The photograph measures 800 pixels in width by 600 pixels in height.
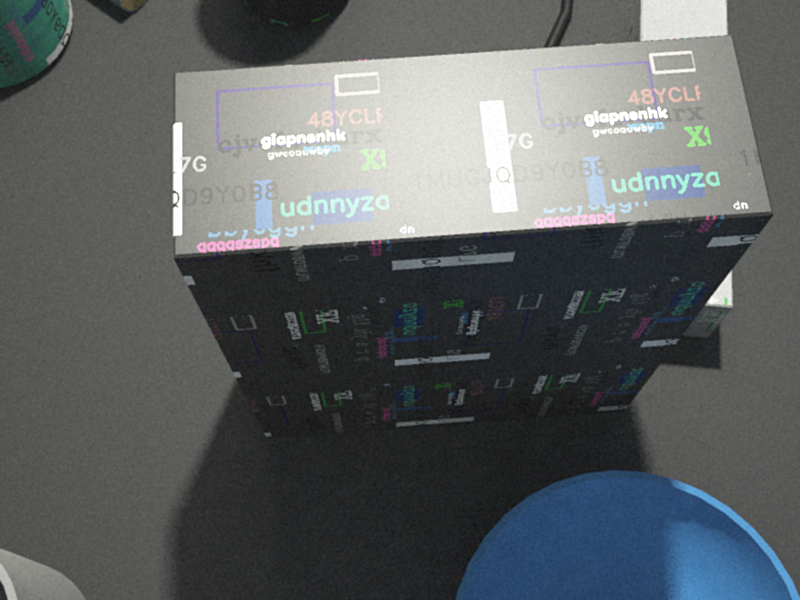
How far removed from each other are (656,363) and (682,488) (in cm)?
5.6

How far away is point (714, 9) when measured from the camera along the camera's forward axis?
20.49 inches

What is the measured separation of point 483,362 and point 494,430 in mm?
96

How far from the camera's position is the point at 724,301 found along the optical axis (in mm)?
464

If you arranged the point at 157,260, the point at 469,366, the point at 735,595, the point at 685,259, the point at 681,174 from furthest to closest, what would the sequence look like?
1. the point at 157,260
2. the point at 735,595
3. the point at 469,366
4. the point at 685,259
5. the point at 681,174

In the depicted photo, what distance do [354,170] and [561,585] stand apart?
0.244 metres

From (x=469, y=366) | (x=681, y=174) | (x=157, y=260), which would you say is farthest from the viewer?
(x=157, y=260)

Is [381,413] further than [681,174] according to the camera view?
Yes

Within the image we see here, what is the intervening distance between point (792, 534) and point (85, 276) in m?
0.356

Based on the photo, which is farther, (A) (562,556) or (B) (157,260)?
(B) (157,260)

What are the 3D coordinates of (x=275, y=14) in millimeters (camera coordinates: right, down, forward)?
(-66, -152, 554)

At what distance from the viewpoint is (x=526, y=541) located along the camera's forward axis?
0.447m

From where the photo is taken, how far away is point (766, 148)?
54.0cm

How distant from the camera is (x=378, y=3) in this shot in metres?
0.574

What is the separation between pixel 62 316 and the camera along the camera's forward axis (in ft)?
1.668

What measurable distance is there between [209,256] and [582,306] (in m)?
0.130

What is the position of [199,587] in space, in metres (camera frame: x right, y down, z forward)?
(-0.089, 0.128, 0.462)

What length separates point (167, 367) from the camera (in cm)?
49.9

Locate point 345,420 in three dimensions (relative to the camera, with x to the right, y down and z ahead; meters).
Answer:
(-0.024, 0.054, 0.465)

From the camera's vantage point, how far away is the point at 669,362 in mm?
499

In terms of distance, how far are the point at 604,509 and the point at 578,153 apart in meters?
0.206

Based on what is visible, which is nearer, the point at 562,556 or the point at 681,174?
the point at 681,174

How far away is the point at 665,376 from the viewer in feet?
1.628
